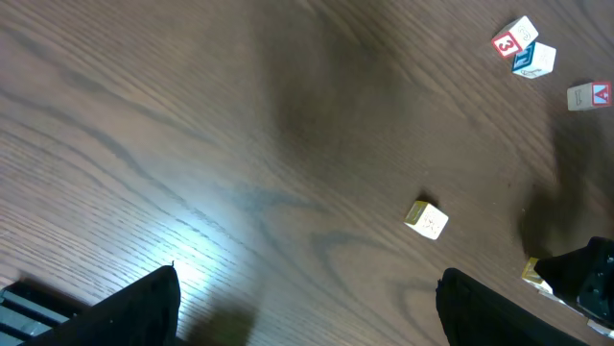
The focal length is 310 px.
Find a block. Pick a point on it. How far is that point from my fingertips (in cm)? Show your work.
Where the fingertips would meet: pixel (306, 284), depth ≈ 9.5 cm
Block: pixel (514, 37), depth ≈ 36.2 cm
Ahead = object depth − fingertip depth = 36.2 − 9.5 = 26.7 cm
Right of the fingertips ≈ 24.2 cm
Down from the fingertips ≈ -19.3 cm
Distance = √(ahead² + right² + down²) = √(26.7² + 24.2² + (-19.3)²) = 40.9 cm
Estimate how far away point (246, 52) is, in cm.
33.3
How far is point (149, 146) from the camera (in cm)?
31.5
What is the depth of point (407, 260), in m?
0.367
